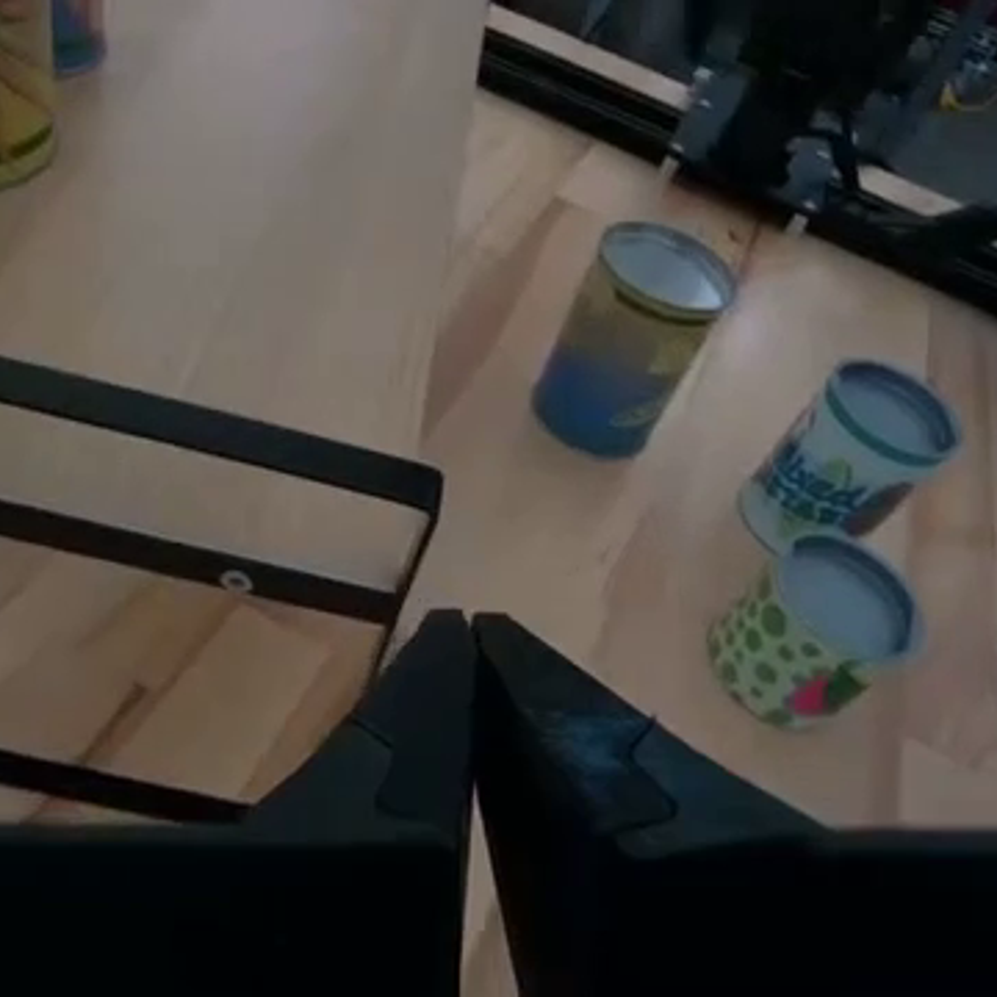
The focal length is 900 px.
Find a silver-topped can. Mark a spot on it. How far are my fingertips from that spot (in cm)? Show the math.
Where the fingertips would meet: pixel (484, 663), depth ≈ 11.0 cm
Silver-topped can: pixel (873, 438), depth ≈ 39.2 cm
Ahead = object depth − fingertip depth = 39.2 − 11.0 = 28.2 cm
Right of the fingertips ≈ 19.7 cm
Down from the fingertips ≈ -4.9 cm
Total distance = √(ahead² + right² + down²) = √(28.2² + 19.7² + (-4.9)²) = 34.7 cm
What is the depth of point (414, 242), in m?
0.289
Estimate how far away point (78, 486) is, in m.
0.197
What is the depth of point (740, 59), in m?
0.654
